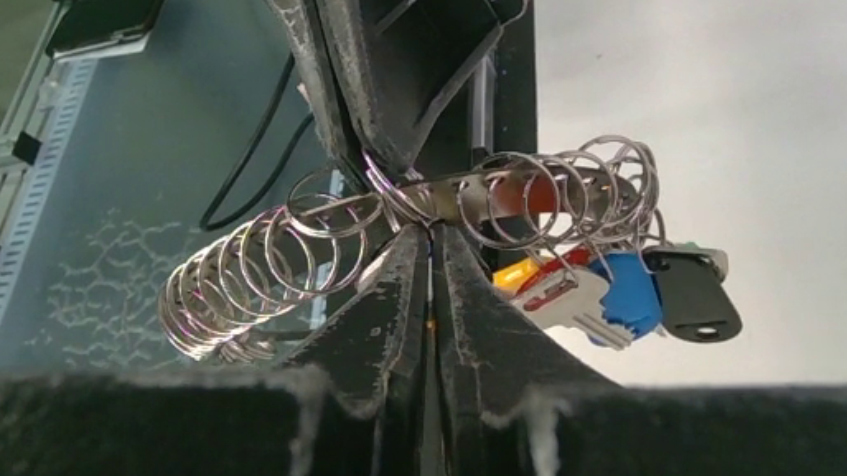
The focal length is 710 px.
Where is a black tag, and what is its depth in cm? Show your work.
Pixel: (701, 313)
Opposite edges: (682, 256), (709, 342)
Size in pixels = sqrt((709 - 682)**2 + (342 - 256)**2) = 90 px
Actual size ~ 2.5 cm
Depth = focal length * actual size / size in pixels = 710 * 2.5 / 90 = 19.7 cm
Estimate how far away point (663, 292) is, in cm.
18.3
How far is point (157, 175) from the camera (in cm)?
65.8
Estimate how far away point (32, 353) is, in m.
0.606
